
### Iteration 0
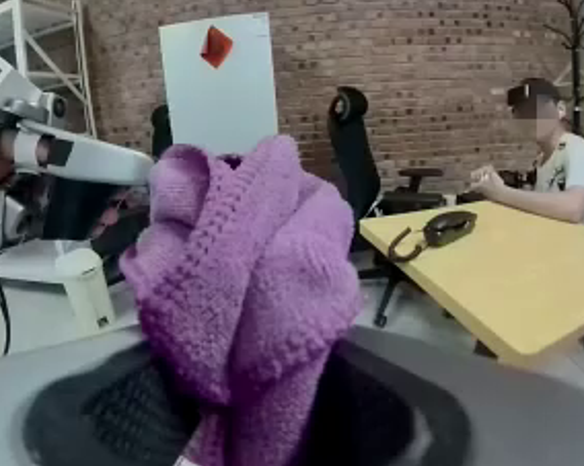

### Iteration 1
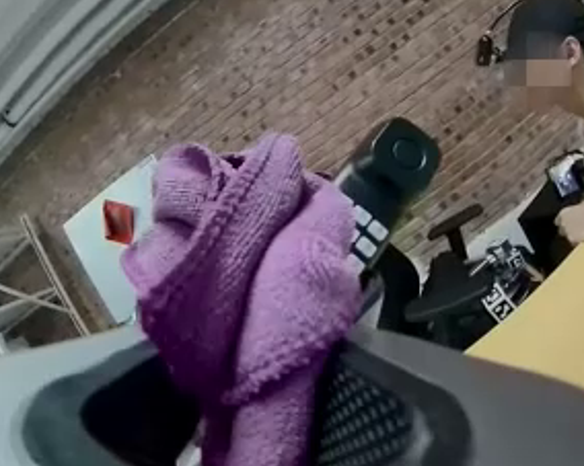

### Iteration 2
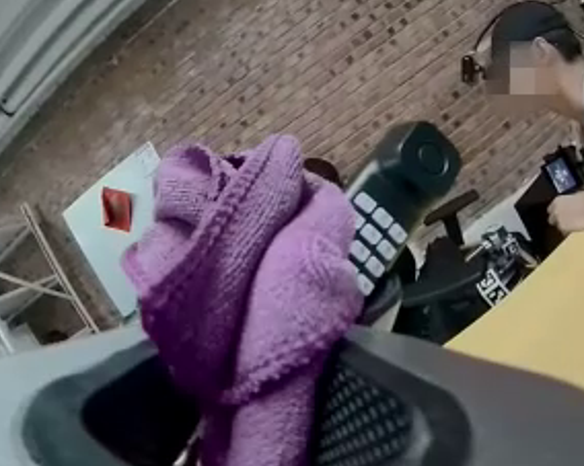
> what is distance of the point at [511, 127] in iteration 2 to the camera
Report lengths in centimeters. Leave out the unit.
144
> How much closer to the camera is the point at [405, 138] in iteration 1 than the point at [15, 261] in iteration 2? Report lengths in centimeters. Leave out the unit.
174
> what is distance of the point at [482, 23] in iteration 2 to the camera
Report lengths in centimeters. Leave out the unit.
131
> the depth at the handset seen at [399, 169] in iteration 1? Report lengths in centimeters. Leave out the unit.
16
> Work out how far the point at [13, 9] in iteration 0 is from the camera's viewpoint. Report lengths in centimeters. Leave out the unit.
97
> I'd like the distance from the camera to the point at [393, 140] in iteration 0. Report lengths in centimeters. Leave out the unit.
201
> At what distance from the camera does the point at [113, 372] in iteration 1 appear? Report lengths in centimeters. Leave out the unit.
7
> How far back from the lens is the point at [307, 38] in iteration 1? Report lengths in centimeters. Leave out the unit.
144
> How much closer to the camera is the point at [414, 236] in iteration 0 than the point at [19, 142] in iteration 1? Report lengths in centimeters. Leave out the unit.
88
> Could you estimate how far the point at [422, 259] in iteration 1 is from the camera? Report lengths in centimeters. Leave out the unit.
161
